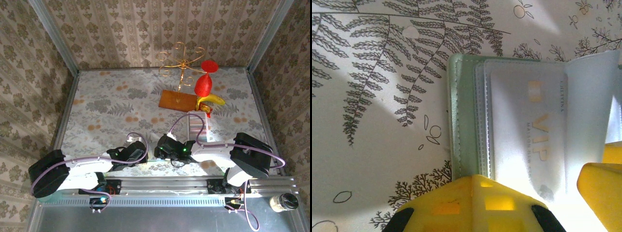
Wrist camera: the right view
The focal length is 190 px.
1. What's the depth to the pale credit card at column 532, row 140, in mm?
Approximately 104 mm.
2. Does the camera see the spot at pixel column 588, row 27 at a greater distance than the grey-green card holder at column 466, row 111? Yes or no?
Yes
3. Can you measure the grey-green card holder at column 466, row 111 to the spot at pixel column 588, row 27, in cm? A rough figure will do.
Looks like 12 cm.
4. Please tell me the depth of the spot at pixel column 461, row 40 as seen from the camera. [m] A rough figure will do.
It's roughly 0.10 m from the lens.
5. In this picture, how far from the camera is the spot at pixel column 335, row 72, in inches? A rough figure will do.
Looks like 3 in.
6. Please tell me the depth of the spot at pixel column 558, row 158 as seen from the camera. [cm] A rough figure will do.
The depth is 11 cm.
